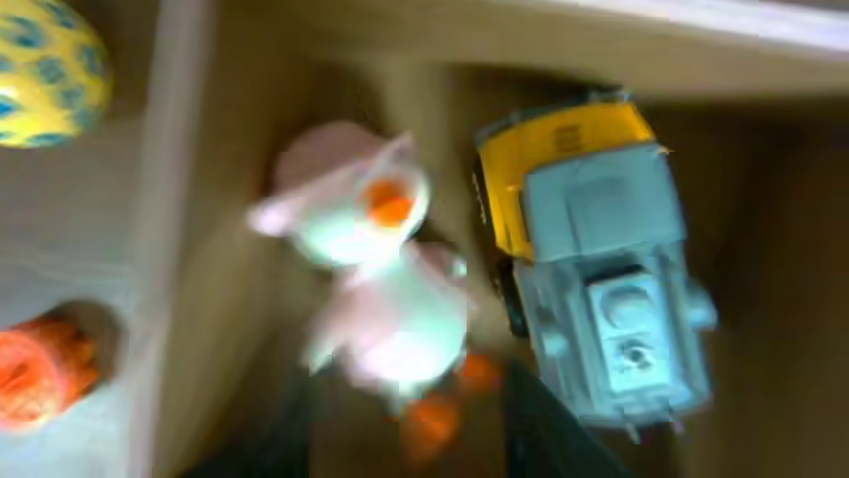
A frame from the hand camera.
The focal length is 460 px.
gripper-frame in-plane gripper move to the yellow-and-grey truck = 5.8 centimeters to the right, then 1.1 centimeters up.
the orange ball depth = 21.8 centimeters.
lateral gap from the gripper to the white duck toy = 0.8 centimeters to the left.
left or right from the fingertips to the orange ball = Left.
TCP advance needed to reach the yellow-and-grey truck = 4.0 centimeters.
